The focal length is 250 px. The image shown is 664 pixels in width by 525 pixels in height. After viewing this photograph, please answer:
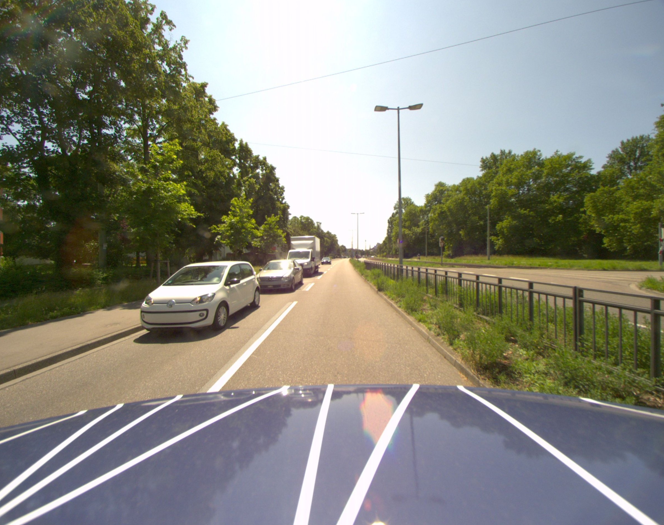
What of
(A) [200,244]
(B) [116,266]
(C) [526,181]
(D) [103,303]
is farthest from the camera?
(C) [526,181]

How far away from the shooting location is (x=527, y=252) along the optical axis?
170 ft

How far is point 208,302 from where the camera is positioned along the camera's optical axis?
5191mm

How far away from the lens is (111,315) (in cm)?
701

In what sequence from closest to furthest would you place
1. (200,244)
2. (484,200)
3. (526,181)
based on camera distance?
(200,244) < (526,181) < (484,200)

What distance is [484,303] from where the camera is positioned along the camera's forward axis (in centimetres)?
518

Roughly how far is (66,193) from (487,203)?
2822 inches

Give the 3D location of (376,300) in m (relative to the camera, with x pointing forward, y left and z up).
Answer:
(9.13, -1.59, -1.37)

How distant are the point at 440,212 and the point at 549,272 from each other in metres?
49.3

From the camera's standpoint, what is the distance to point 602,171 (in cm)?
5103

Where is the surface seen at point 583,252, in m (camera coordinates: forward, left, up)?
(48.91, -48.49, 1.99)

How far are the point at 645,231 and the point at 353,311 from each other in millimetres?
45218

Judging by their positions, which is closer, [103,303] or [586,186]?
[103,303]

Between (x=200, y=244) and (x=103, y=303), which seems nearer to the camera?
(x=103, y=303)

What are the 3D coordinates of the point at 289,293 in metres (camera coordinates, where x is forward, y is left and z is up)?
(11.28, 1.91, -1.40)

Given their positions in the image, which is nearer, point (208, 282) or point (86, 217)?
point (208, 282)

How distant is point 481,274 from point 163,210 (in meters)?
20.8

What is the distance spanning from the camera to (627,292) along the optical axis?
34.6 ft

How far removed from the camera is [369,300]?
9.14 meters

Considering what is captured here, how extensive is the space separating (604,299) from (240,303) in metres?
12.6

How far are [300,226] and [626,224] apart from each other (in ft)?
181

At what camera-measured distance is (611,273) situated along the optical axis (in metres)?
18.0

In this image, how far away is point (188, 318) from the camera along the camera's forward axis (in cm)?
491
